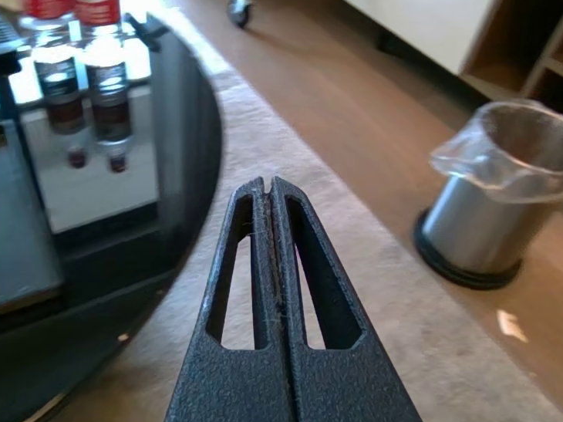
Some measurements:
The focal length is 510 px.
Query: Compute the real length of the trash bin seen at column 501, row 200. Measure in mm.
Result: About 355 millimetres.
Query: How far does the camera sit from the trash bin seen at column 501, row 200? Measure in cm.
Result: 77.2 centimetres or so.
